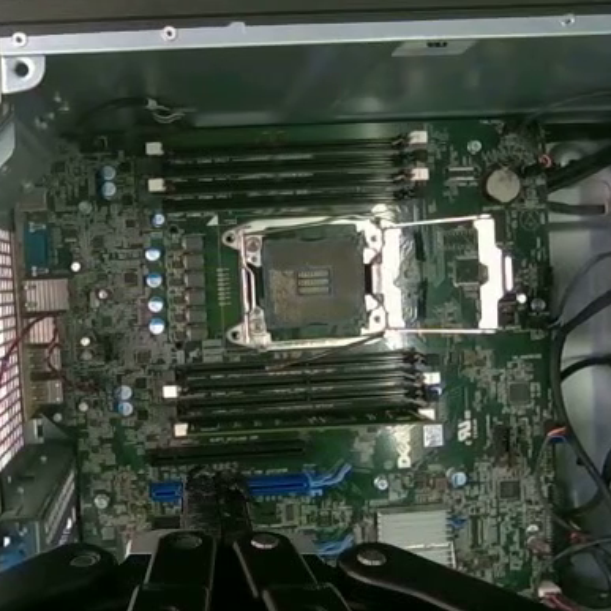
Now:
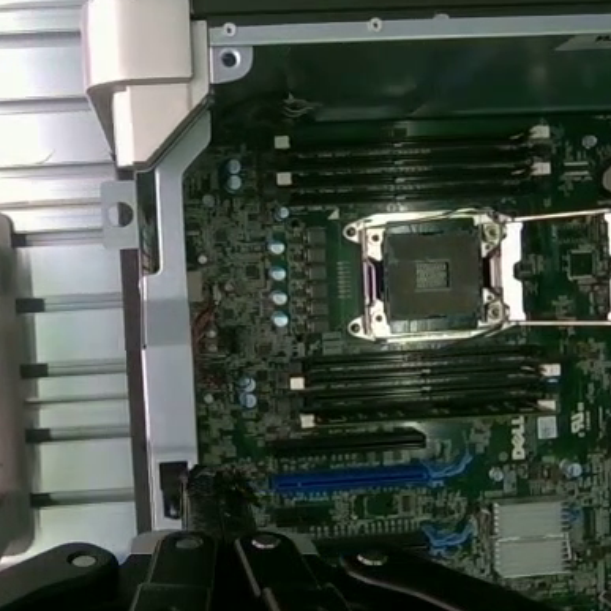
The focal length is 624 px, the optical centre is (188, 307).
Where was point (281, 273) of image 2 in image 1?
[157, 280]
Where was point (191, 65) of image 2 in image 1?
out of view
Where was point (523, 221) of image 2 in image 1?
[402, 227]
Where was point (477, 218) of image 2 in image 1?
[359, 224]
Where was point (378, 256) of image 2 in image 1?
[257, 263]
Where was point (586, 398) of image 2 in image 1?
[473, 406]
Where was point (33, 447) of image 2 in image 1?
out of view
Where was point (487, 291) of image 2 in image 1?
[369, 298]
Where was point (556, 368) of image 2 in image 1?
[436, 376]
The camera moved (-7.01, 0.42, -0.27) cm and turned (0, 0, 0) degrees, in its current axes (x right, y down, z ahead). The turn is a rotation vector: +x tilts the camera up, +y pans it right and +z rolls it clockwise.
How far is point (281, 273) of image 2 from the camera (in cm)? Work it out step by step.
Match in image 1: (157, 280)
Lens distortion: small
Corrected for the turn = (157, 280) rotated by (0, 0, 0) degrees = (157, 280)
Shift in x = 157 - 281 = -124 px
Pixels from centre = 157 - 188 = -31 px
Depth = (focal length × move right - pixels from centre × move ahead) / shift = (624 × (-7.01) - (-31) × (-0.27)) / (-124) = (-4374.24 - 8.37) / (-124) = -4382.61 / (-124) = 35.3 cm
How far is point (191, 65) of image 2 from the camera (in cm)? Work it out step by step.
Match in image 1: out of view, so can't triangulate
Estimated depth ≈ 20.9 cm
